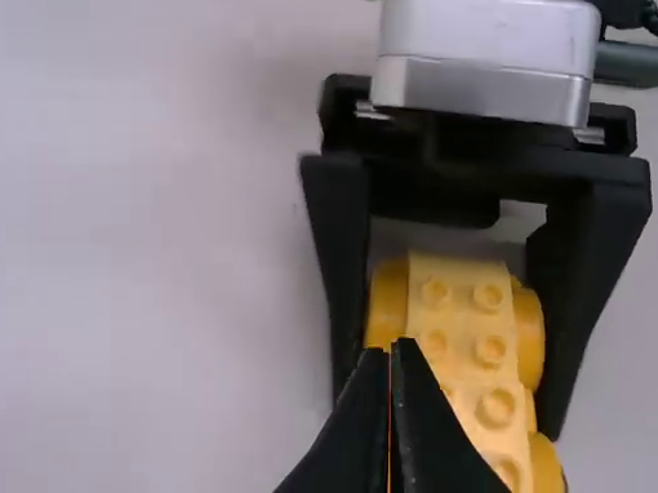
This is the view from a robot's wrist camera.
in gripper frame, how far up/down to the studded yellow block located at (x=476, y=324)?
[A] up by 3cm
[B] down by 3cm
B
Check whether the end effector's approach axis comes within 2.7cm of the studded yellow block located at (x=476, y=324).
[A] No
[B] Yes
A
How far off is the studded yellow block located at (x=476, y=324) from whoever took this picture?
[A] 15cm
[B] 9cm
A
